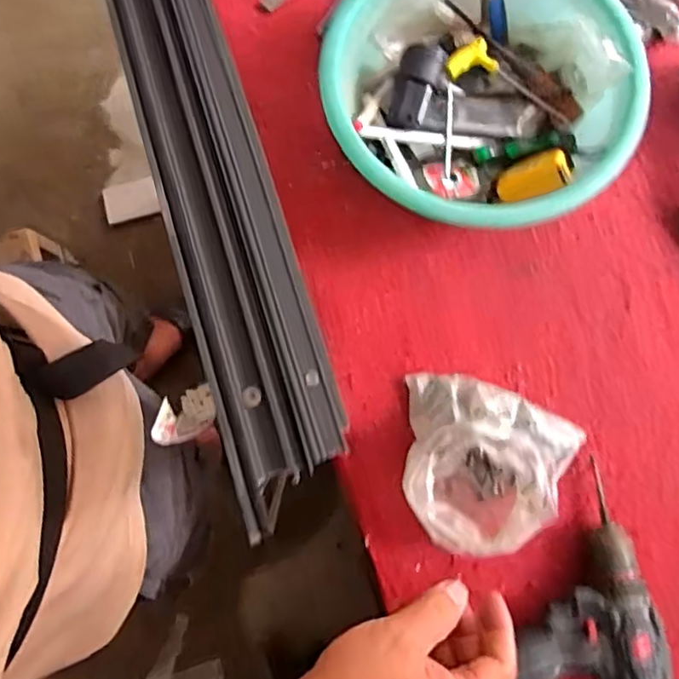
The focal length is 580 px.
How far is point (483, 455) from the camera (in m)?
0.522
